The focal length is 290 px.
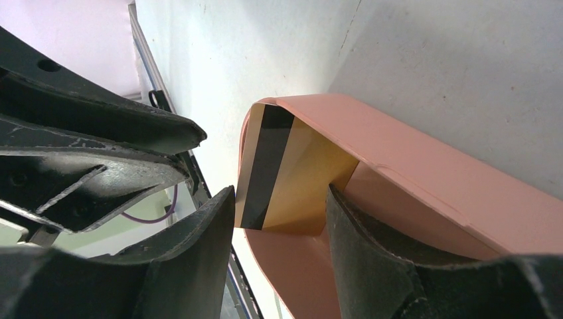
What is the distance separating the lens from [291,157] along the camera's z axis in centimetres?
13.4

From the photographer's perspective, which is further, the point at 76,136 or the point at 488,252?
the point at 76,136

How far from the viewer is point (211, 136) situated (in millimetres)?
347

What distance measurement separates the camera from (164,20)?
388 millimetres

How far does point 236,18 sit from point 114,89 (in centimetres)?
69.0

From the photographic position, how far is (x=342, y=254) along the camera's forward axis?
11.3 centimetres

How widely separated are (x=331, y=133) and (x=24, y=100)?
0.144 metres

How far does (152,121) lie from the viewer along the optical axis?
5.23 inches

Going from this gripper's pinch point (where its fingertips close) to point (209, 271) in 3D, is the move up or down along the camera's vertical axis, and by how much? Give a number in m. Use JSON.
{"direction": "down", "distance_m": 0.020}

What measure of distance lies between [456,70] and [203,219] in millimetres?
97

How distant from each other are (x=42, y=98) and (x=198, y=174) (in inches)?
13.35

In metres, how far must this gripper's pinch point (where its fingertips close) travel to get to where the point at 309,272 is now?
0.047

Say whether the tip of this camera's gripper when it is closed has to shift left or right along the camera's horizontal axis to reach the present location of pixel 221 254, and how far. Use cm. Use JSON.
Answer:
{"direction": "left", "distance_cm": 2.3}

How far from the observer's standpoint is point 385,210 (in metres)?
0.128

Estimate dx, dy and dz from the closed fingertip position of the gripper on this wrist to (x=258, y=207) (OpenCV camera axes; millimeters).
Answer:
(-12, 9, 2)

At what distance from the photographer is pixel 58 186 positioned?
13.9cm

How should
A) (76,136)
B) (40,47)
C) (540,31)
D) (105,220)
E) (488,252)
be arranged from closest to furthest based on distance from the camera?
1. (540,31)
2. (488,252)
3. (76,136)
4. (105,220)
5. (40,47)

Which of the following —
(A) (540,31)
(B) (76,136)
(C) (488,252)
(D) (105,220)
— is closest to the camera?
(A) (540,31)

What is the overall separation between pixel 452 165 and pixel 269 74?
0.137 m

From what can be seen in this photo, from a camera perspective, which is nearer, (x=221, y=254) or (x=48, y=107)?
(x=221, y=254)

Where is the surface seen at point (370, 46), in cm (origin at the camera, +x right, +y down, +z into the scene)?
(3.6, -4.7, 11.8)

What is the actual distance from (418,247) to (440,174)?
0.070 feet

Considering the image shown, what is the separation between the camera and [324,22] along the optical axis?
13.6cm

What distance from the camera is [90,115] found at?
5.30 inches

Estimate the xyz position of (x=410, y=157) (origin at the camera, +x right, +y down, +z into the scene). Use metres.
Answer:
(0.038, -0.001, 0.086)

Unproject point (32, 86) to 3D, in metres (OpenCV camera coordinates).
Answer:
(-0.113, -0.033, 0.127)
